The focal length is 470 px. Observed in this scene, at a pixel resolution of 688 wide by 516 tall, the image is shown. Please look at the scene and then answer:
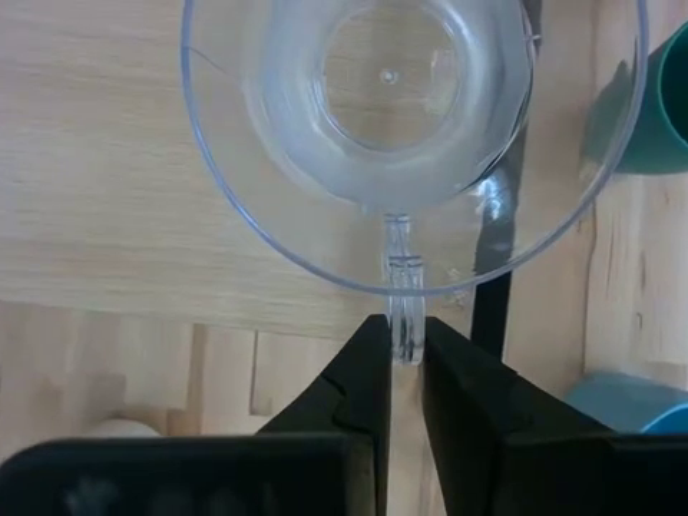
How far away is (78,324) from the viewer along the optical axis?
33.8 centimetres

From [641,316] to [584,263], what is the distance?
5.5 cm

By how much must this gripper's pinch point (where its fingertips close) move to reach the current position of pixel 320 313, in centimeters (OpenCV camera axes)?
(-2.6, 0.4, 7.5)

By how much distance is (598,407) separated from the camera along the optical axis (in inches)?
10.79

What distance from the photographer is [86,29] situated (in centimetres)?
18.9

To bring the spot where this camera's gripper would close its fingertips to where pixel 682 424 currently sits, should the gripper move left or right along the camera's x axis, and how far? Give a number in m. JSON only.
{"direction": "right", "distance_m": 0.178}

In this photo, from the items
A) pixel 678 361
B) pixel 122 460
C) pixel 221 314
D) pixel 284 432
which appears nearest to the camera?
pixel 122 460

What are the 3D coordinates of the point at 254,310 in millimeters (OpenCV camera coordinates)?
(-35, 20, 184)

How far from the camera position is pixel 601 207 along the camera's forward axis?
319 millimetres

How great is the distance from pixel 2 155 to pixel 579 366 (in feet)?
1.138

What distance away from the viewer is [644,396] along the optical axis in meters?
0.255

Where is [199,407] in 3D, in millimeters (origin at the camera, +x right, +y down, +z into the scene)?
(-100, 105, 334)

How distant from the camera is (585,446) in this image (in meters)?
0.044

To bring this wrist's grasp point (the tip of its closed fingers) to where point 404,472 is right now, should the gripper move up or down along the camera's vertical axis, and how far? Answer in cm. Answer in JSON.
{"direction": "down", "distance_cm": 13.3}

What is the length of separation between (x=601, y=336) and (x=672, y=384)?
0.062 meters

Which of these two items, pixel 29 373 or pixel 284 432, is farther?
pixel 29 373

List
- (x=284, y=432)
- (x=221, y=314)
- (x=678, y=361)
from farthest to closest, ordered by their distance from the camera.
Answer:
(x=678, y=361)
(x=221, y=314)
(x=284, y=432)

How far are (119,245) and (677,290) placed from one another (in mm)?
348

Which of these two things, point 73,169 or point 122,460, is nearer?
point 122,460

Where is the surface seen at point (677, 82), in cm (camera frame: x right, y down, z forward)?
(20.6, -10.9, 27.5)

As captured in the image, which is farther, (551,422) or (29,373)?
(29,373)

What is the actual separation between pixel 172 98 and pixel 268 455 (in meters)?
0.180

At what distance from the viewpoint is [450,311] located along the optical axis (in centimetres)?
32.5

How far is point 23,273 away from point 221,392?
173mm

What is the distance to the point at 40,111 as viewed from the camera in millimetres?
190

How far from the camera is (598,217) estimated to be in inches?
12.56

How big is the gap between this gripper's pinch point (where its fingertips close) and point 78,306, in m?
0.144
